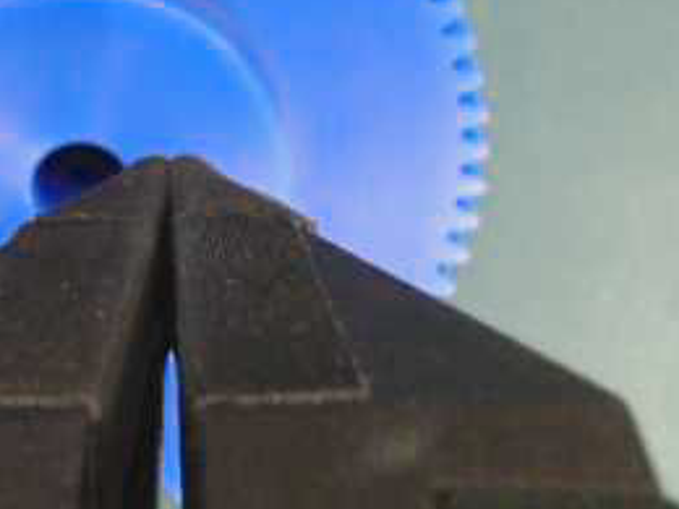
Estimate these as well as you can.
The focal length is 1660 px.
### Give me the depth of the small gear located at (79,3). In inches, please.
7.8 in.

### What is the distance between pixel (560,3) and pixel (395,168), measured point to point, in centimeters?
3.3 cm.

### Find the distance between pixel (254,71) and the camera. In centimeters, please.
20.5 cm.

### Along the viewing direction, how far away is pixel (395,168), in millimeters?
219 mm.

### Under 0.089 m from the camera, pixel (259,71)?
No.

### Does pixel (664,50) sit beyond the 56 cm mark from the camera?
No.

